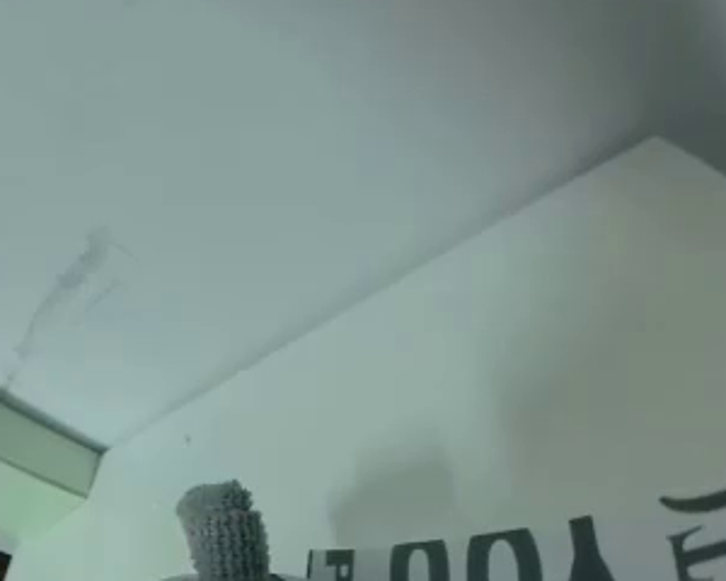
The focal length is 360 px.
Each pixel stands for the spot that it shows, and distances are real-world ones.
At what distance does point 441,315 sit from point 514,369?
49mm

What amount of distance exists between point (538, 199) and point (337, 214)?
107mm

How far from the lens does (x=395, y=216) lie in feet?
0.673

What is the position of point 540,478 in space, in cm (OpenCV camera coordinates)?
(6.4, 5.8, 11.5)

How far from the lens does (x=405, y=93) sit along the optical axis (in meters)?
0.173

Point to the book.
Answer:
(676, 567)

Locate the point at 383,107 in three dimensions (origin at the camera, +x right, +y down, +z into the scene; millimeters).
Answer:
(12, -84, 176)

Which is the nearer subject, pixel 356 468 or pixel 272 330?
pixel 356 468

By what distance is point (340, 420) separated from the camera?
0.177m

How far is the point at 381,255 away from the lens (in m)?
0.216

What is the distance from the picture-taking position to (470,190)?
201 millimetres

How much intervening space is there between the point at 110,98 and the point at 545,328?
0.716 feet

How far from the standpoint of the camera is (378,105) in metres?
0.175

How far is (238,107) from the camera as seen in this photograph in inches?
6.53

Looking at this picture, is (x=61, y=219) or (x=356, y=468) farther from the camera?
(x=61, y=219)

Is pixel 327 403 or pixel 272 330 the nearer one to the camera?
pixel 327 403

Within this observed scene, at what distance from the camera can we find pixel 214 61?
0.153 metres

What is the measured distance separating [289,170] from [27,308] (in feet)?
0.696
